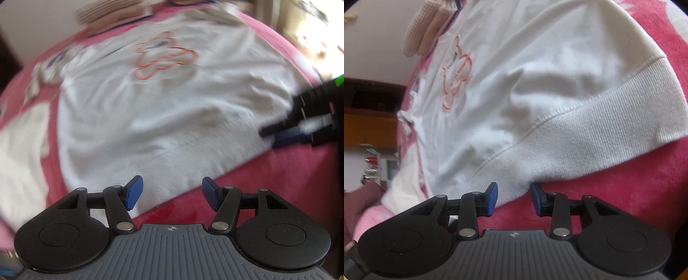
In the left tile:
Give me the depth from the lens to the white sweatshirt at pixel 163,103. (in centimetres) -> 23.6 centimeters
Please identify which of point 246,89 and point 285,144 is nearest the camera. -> point 285,144
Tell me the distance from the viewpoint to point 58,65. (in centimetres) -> 40.3 centimeters
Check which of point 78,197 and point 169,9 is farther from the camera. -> point 169,9
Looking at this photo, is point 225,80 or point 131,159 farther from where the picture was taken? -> point 225,80
